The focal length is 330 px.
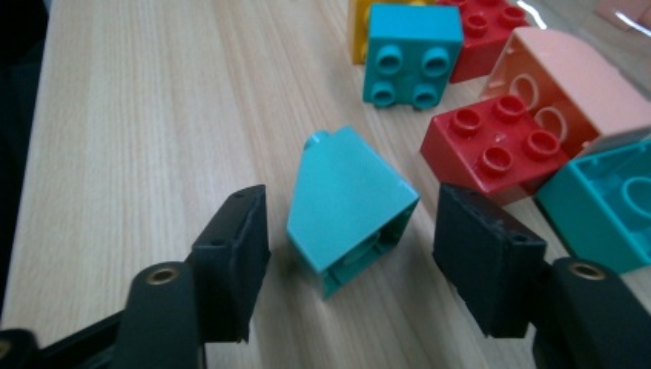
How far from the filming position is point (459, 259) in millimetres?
78

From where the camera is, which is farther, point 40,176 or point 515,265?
point 40,176

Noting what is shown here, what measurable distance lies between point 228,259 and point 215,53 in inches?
4.91

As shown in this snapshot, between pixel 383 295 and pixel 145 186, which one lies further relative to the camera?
pixel 145 186

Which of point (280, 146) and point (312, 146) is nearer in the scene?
point (312, 146)

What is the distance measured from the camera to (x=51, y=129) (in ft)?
0.444

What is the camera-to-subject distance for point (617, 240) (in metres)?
0.086

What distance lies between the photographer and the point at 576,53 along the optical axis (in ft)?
0.345

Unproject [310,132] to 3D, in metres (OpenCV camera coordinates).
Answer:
(-0.006, -0.020, 0.131)

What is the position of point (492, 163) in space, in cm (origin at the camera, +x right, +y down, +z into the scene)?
(5.1, -0.6, 10.2)

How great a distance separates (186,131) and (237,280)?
0.088 meters

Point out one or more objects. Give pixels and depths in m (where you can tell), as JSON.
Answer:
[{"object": "red studded brick", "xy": [493, 159], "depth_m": 0.102}, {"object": "teal hollow brick", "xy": [614, 194], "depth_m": 0.092}, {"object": "pink rounded brick", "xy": [576, 86], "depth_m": 0.098}, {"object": "teal sloped plastic brick", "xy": [349, 205], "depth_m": 0.081}, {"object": "yellow brick", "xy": [361, 31]}, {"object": "teal square four-stud brick", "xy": [410, 53], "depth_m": 0.115}]

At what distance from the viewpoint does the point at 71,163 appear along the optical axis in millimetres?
127

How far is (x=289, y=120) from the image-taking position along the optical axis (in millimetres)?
135

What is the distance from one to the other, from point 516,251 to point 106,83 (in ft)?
0.553

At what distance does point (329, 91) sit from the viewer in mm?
142

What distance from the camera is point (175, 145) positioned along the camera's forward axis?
130mm

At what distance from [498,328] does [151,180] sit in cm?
11.7
